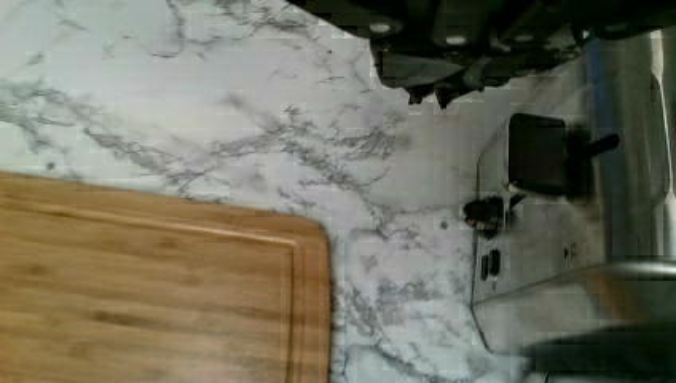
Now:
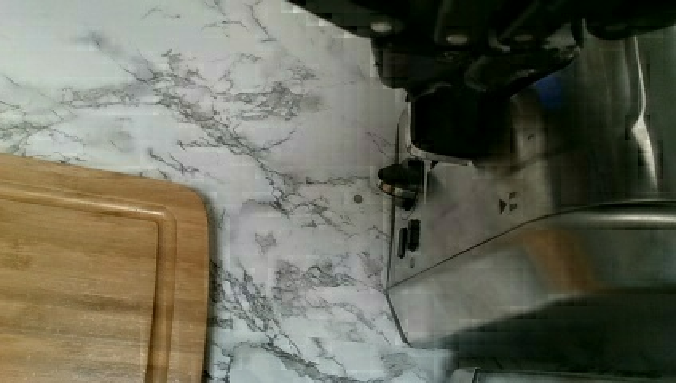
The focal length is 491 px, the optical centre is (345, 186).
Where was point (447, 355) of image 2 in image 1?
[523, 360]
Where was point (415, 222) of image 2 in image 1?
[495, 252]
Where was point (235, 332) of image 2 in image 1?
[348, 336]
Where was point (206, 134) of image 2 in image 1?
[320, 174]
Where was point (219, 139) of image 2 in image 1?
[330, 178]
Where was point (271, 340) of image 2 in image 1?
[377, 343]
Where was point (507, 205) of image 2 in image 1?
[569, 252]
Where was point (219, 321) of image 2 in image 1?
[336, 327]
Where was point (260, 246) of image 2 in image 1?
[365, 266]
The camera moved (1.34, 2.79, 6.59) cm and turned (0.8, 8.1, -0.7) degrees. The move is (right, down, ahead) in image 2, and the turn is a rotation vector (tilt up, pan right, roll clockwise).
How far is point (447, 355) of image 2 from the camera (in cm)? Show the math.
Match in image 1: (523, 360)
Lens distortion: small
Without the rotation = (523, 360) rotated by (-0.8, -8.1, 0.7) degrees = (446, 362)
Disparity in y = 362 - 355 = 7 px, too small to triangulate
Depth by eye: about 28.8 cm
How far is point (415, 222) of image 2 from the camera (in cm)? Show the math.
Match in image 1: (495, 252)
Lens distortion: small
Without the rotation = (495, 252) rotated by (-0.8, -8.1, 0.7) degrees = (421, 258)
Disparity in y = 258 - 222 = 36 px
Pixels from centre = 258 - 186 = 72 px
Depth = (focal length * move down - pixels from centre * move ahead) / disparity = (491 * 2.79 - 72 * 6.59) / 36 = (1369.89 - 474.48) / 36 = 895.41 / 36 = 24.9 cm
